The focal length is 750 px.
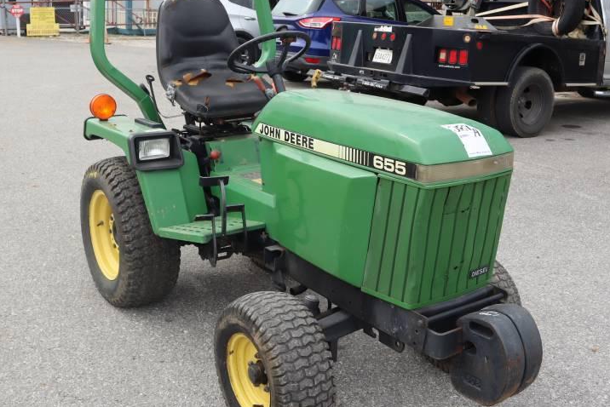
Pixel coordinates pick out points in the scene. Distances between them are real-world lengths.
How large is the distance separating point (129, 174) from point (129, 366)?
3.12 ft

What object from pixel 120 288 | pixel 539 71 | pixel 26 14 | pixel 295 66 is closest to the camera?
pixel 120 288

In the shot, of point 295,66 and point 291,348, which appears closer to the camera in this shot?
point 291,348

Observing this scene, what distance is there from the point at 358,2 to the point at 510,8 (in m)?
2.52

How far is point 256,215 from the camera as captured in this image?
3228 millimetres

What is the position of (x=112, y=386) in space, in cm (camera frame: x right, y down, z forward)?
(-81, 77, 317)

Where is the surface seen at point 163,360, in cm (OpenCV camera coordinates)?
(-64, 70, 339)

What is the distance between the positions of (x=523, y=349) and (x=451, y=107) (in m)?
8.20

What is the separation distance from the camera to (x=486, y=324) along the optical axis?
2.51 meters

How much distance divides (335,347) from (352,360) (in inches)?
21.9

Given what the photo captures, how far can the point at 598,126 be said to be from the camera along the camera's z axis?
30.7 ft

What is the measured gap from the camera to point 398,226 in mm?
2584

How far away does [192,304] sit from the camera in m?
3.97

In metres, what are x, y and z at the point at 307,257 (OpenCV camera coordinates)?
(0.01, 0.21, 2.92)

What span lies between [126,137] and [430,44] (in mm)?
4885

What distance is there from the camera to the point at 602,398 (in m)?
3.16

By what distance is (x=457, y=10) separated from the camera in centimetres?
1092

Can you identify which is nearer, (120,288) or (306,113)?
(306,113)

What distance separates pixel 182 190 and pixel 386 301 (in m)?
1.27

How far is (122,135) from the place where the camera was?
3777 millimetres

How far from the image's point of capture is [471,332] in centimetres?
256

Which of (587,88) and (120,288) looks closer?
(120,288)

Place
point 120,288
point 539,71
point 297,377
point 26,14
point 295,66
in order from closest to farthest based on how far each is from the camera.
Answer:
point 297,377 → point 120,288 → point 539,71 → point 295,66 → point 26,14
